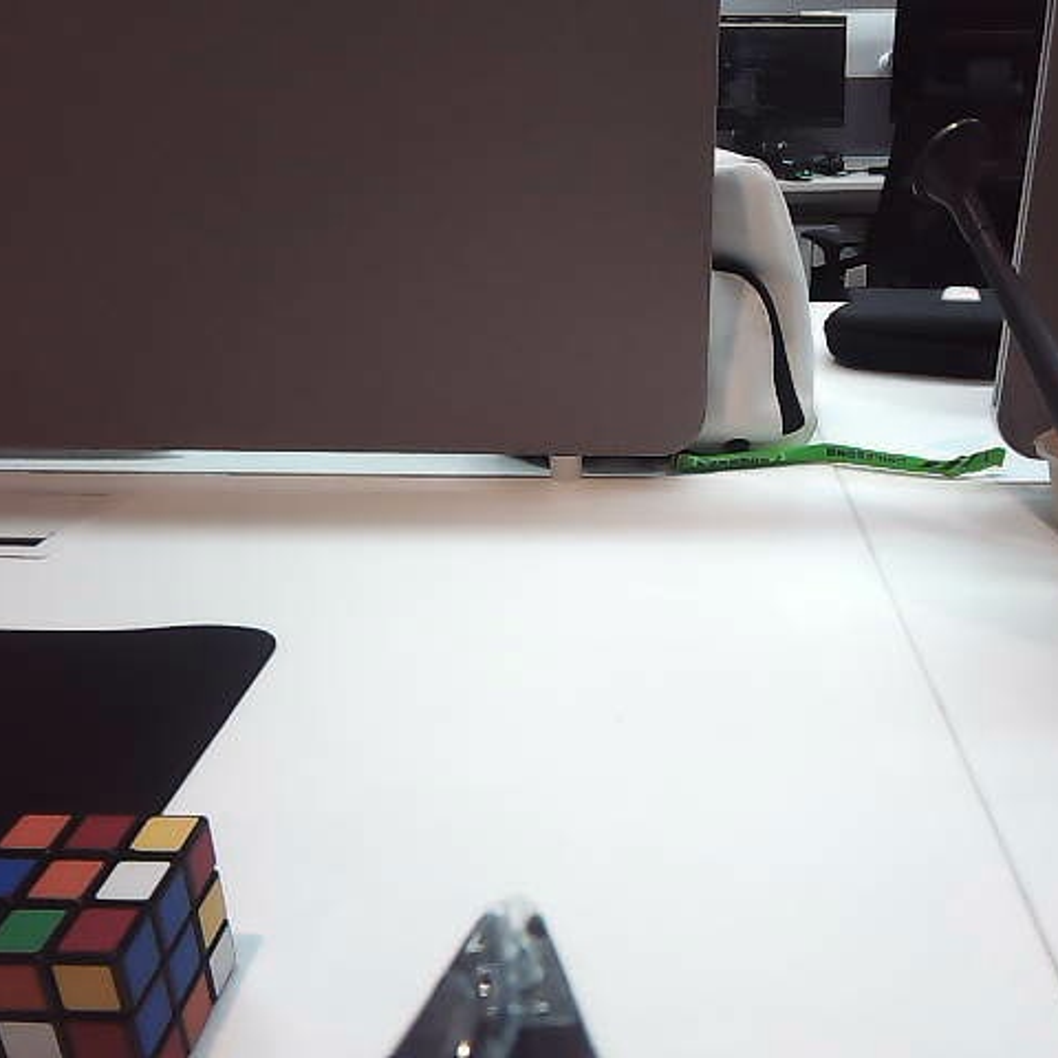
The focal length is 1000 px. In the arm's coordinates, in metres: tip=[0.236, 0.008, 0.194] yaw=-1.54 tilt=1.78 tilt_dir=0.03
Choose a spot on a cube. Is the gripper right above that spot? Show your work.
Cube: at (76, 937)
Going straight down, the gripper lands: below the picture
Gap right in the picture ~ -0.131 m
Gap up in the picture ~ 0.125 m
Picture right, in the arm's axes = (cos(yaw), sin(yaw)) = (cos(-1.54), sin(-1.54)) = (0.031, -1.000)
Picture up, in the arm's axes = (-sin(yaw), cos(yaw)) = (1.000, 0.031)
Move = gap right * picture right + gap up * picture up = -0.131 * (0.031, -1.000) + 0.125 * (1.000, 0.031) = (0.121, 0.135) m
New position = tip + move = (0.236, 0.008) + (0.121, 0.135) = (0.357, 0.143) m
Length of the move = sqrt(0.121**2 + 0.135**2) = 0.181 m
Lined up (within 0.02 m)? 0.181 >= 0.02, so no
